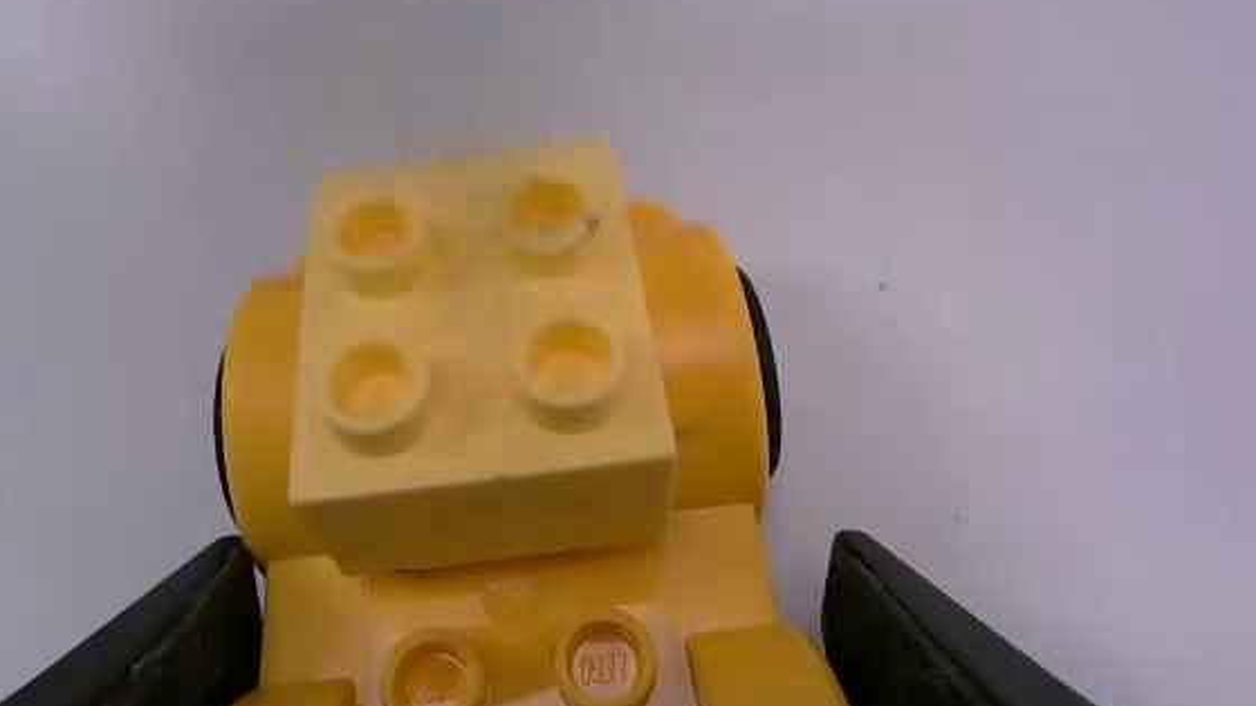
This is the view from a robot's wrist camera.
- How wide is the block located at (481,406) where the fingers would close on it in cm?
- Roughly 3.2 centimeters.
